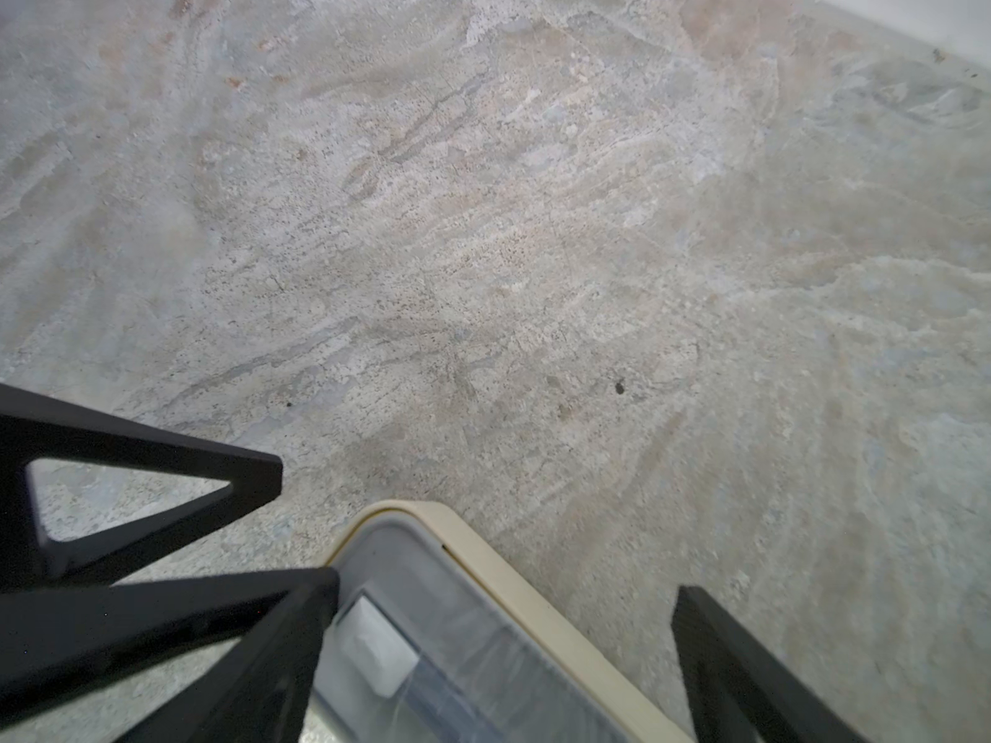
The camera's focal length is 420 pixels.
the move, not forward, that aims the claw at the small white slider seen at 377,648, in inches? Digits only. Count right and down as positive.
[-1.3, 0.7]
